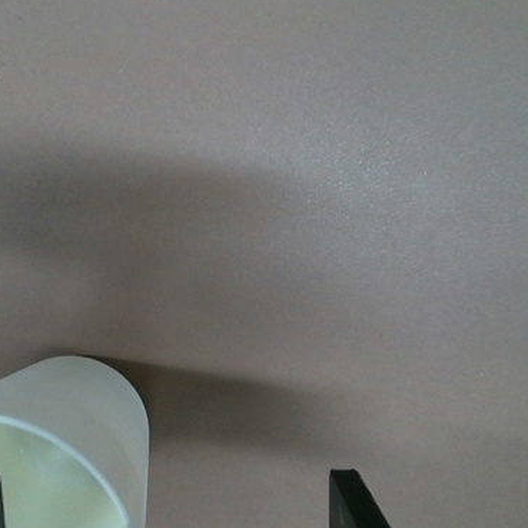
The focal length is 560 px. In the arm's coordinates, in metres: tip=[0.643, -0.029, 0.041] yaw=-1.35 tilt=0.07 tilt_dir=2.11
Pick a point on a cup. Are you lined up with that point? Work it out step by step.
Cup: pixel (60, 427)
Going straight down, the gripper lands at: (165, 481)
Offset right in the picture ≈ -0.021 m
Offset up in the picture ≈ 0.028 m
Picture right, in the arm's axes = (cos(yaw), sin(yaw)) = (cos(-1.35), sin(-1.35)) = (0.219, -0.976)
Picture up, in the arm's axes = (-sin(yaw), cos(yaw)) = (0.976, 0.219)
Move = offset right * picture right + offset up * picture up = -0.021 * (0.219, -0.976) + 0.028 * (0.976, 0.219) = (0.023, 0.027) m
Goal = tip + move = (0.643, -0.029) + (0.023, 0.027) = (0.666, -0.002) m
Length of the move = sqrt(0.023^2 + 0.027^2) = 0.035 m
Lined up (within 0.02 m)? 0.035 >= 0.02, so no
